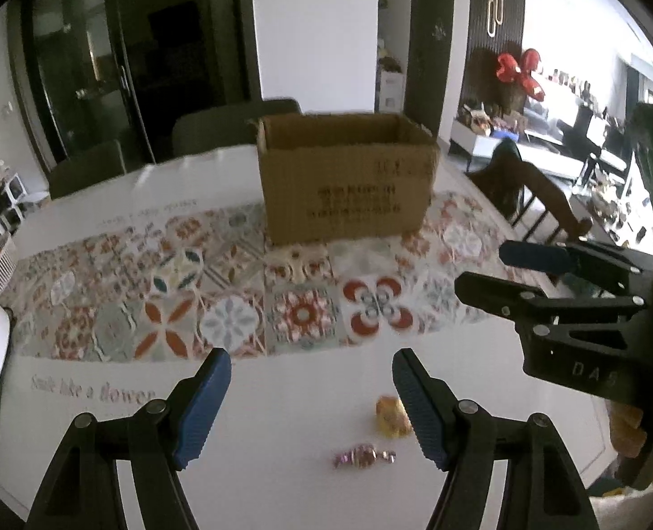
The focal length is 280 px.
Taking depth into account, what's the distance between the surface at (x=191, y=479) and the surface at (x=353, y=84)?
1575 millimetres
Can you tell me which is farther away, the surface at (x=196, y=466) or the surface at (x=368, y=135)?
the surface at (x=368, y=135)
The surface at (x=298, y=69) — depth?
1115 millimetres
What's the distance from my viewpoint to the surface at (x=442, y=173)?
573 millimetres
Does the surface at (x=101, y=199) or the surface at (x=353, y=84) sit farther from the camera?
the surface at (x=353, y=84)
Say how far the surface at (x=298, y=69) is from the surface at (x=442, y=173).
1010 millimetres
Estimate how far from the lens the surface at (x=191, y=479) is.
182 millimetres
